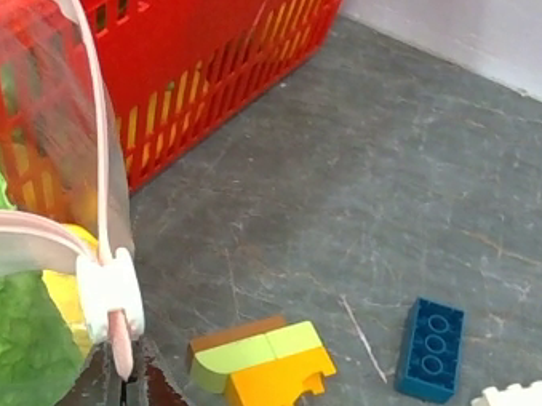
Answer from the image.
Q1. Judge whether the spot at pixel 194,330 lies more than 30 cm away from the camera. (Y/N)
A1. Y.

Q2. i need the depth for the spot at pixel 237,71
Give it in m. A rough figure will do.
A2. 0.53

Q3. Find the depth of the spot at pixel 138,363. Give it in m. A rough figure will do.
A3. 0.12

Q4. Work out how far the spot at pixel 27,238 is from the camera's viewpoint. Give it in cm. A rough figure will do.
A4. 12

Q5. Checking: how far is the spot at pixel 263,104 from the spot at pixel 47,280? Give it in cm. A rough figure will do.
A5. 50

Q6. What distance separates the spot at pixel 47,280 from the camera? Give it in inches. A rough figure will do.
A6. 5

